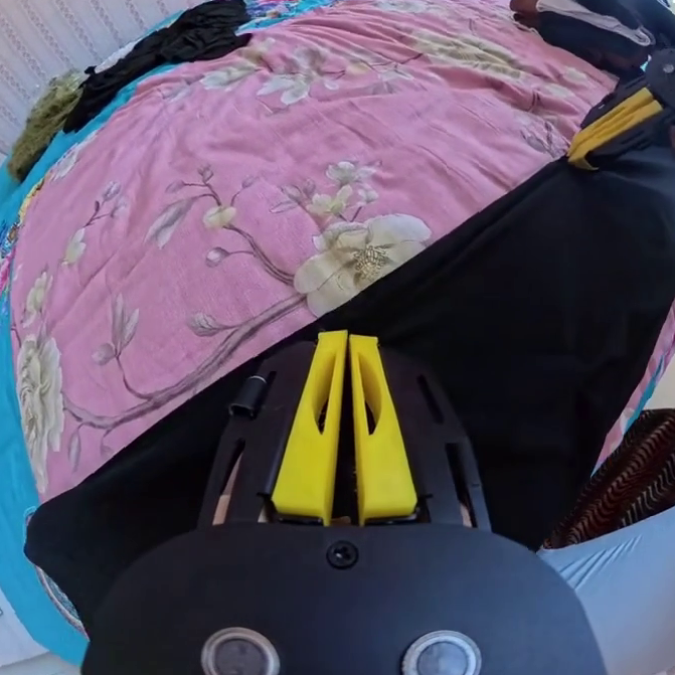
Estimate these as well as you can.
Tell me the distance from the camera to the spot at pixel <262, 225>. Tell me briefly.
Around 0.22 metres.
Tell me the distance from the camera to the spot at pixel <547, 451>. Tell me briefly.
Around 0.14 metres.
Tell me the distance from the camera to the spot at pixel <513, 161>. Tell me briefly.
Around 0.22 metres.
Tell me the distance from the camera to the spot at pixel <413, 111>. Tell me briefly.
Around 0.25 metres.
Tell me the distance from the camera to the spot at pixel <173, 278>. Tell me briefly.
Around 0.21 metres.
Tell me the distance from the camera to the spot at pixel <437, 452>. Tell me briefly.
Around 0.07 metres.
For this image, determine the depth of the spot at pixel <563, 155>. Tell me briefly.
0.20 metres from the camera.
